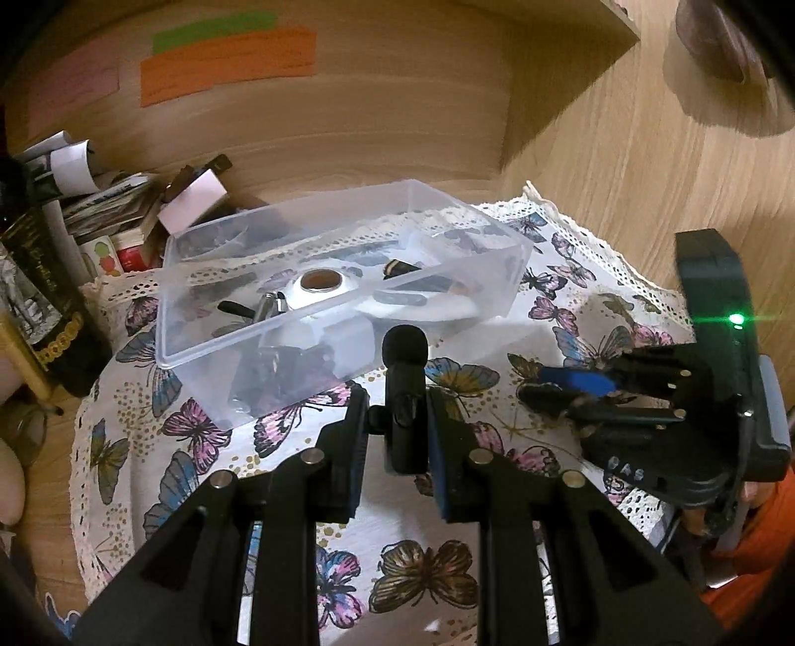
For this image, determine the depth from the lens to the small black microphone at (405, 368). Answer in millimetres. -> ~119 mm
